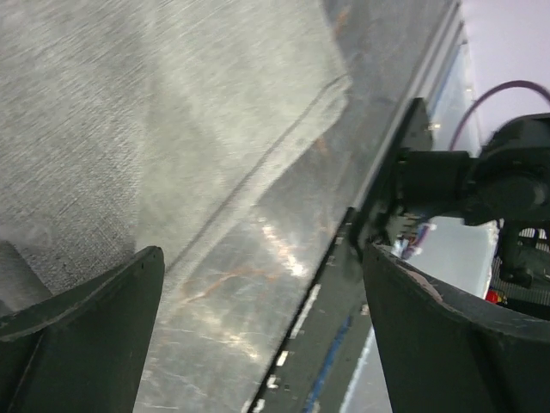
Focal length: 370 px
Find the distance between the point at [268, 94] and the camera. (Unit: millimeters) The point at [268, 94] sits about 224mm away.
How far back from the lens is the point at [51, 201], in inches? Looks like 5.5in.
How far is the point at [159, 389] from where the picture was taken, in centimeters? I'd say 18.4cm.
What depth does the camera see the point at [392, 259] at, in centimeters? Estimated at 12.4cm.
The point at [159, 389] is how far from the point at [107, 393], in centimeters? Somewhere around 10.0cm.
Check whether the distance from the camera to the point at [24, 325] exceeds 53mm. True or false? true
